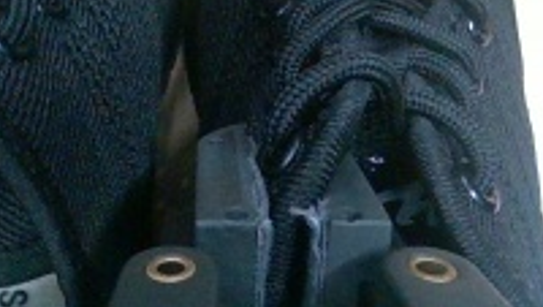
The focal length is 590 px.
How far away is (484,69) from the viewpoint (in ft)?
0.388

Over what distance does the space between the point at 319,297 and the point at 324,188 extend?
1.6cm

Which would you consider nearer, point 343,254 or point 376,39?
point 343,254

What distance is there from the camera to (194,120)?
0.198 meters

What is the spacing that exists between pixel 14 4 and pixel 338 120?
5.0 cm

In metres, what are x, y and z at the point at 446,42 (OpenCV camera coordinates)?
(0.031, -0.020, 0.108)

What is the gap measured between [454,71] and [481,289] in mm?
45

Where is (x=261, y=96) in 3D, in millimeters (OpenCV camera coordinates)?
(-2, -10, 103)

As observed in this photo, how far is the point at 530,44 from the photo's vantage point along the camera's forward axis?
215 millimetres

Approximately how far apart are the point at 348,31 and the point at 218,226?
1.69 inches

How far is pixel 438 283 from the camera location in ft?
0.242

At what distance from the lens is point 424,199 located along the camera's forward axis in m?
0.095

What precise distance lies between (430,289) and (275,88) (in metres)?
0.042

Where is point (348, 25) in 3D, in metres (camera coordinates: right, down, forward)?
(0.013, -0.022, 0.104)

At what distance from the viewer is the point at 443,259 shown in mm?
79

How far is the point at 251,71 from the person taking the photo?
12.0 cm

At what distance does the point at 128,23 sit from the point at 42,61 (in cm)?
3.6

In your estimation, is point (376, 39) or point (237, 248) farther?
point (376, 39)

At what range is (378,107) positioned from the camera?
0.322ft

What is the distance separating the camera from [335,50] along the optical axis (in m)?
0.099
